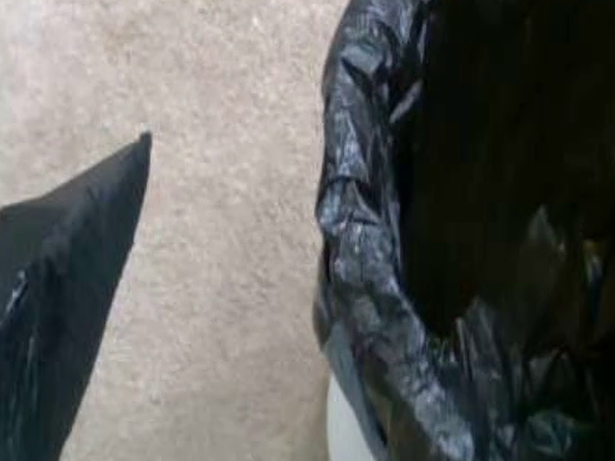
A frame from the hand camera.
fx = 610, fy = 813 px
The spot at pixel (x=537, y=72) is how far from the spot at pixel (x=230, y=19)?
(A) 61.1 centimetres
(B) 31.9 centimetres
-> B
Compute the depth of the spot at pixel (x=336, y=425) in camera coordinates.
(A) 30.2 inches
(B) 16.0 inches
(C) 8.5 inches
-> B
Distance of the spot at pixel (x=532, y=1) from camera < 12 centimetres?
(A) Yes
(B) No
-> B
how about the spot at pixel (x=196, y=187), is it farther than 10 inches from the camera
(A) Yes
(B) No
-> A
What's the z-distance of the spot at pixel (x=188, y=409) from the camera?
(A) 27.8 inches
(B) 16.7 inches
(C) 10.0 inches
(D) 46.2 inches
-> B
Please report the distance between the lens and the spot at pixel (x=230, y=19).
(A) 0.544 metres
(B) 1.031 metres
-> A
